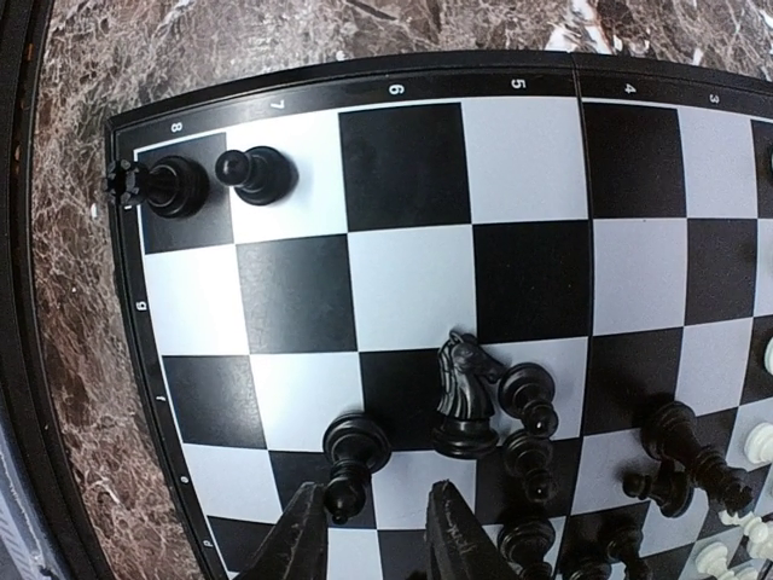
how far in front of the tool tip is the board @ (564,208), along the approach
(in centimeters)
3.5 cm.
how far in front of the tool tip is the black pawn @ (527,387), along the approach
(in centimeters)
1.7 cm.
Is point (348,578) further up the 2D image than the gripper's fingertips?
No.
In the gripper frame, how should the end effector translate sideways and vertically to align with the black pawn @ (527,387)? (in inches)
Right by 1.5 in; up by 0.9 in.
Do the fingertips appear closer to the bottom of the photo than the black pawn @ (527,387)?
Yes.
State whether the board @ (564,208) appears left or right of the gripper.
Right.
